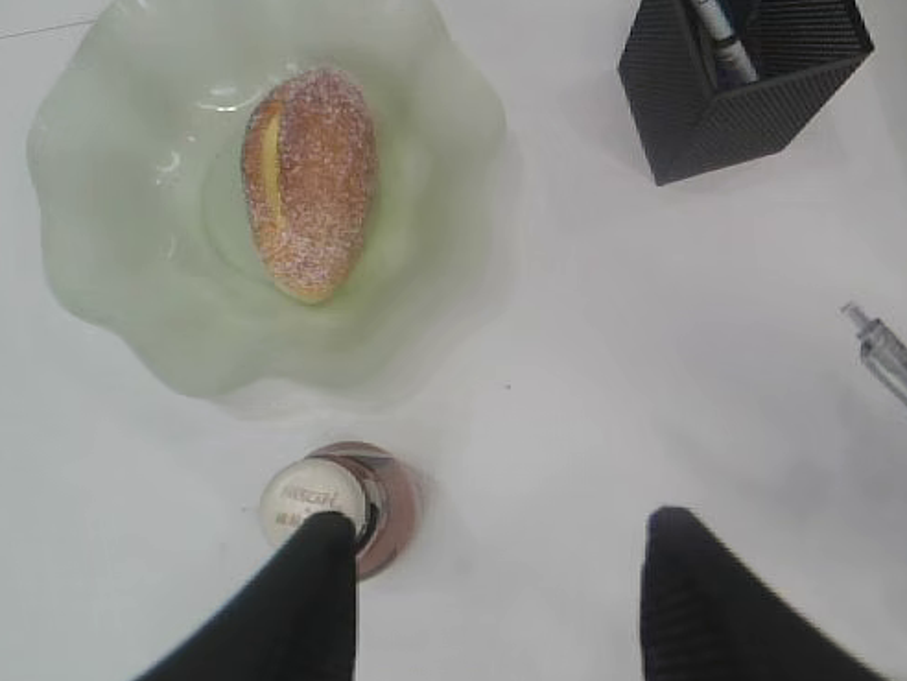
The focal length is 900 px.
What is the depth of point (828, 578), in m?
0.44
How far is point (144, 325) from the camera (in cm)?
41.7
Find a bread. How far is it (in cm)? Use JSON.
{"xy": [310, 161], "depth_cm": 41.0}
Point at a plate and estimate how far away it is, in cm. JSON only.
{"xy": [152, 259], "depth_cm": 44.9}
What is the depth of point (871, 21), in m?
0.50
